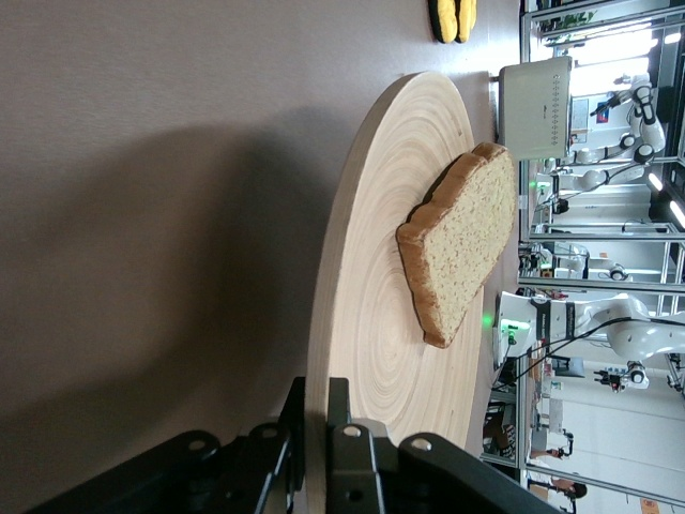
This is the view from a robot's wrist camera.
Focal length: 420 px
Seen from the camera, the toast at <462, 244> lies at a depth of 298mm.
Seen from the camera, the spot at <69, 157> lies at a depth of 151mm.
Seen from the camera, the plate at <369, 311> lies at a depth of 232mm.
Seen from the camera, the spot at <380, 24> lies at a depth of 399mm.
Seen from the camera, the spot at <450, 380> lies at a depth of 350mm.
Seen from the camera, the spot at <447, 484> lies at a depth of 98mm.
